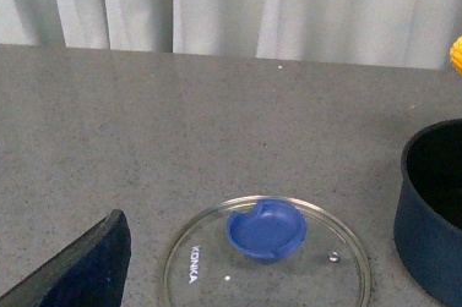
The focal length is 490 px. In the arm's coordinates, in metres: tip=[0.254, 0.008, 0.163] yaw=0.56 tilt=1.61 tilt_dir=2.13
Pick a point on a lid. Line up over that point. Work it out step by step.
Lid: pixel (264, 299)
Going straight down, the gripper lands: below the picture
Offset right in the picture ≈ -0.011 m
Offset up in the picture ≈ 0.188 m
Picture right, in the arm's axes = (cos(yaw), sin(yaw)) = (cos(0.56), sin(0.56)) = (0.847, 0.531)
Picture up, in the arm's axes = (-sin(yaw), cos(yaw)) = (-0.531, 0.847)
Move = offset right × picture right + offset up × picture up = -0.011 × (0.847, 0.531) + 0.188 × (-0.531, 0.847) = (-0.109, 0.153) m
New position = tip + move = (0.254, 0.008) + (-0.109, 0.153) = (0.145, 0.161) m
Length of the move = √((-0.109)² + 0.153²) = 0.188 m
Lined up already (within 0.02 m)? 0.188 ≥ 0.02, so no
